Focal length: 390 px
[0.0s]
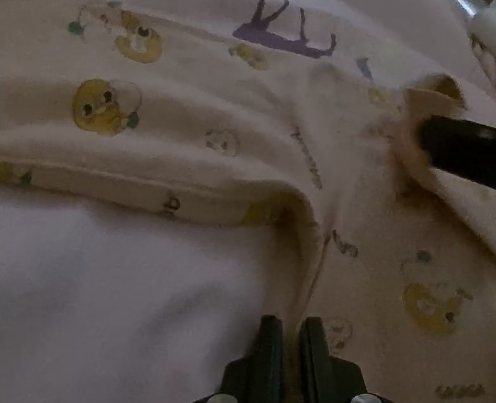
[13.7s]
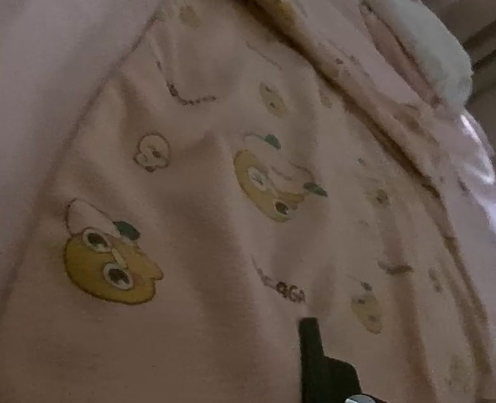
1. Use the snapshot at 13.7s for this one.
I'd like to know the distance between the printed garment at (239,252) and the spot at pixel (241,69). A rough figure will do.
0.11 m or so.
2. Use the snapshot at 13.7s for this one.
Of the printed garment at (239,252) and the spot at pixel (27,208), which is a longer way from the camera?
The printed garment at (239,252) is farther.
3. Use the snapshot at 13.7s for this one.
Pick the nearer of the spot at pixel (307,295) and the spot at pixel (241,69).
The spot at pixel (307,295) sits closer.
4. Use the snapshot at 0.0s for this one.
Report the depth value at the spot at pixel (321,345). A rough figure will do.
Maybe 0.09 m.
